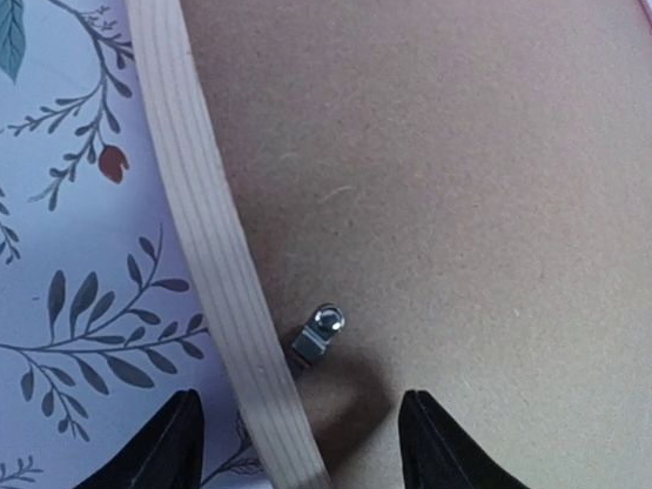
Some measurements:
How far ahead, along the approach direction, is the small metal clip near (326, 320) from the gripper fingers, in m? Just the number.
0.015
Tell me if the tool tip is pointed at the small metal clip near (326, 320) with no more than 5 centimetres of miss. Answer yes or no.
yes
